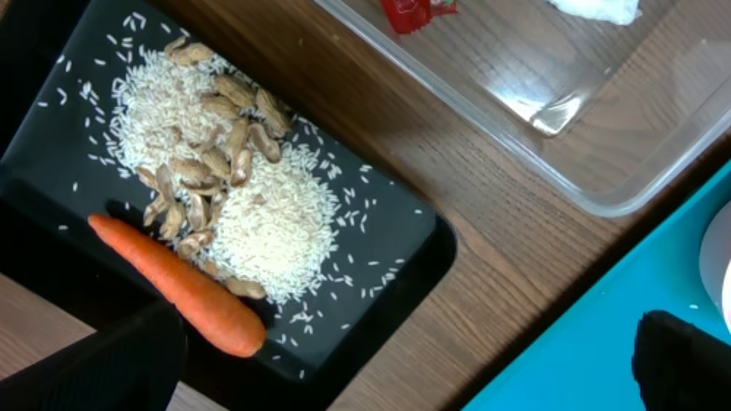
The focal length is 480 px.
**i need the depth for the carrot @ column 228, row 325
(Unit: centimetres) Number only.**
30.3

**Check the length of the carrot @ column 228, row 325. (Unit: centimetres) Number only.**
13.4

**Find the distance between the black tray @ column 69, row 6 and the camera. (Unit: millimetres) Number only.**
268

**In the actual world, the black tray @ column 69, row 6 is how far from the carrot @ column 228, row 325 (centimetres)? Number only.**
21.1

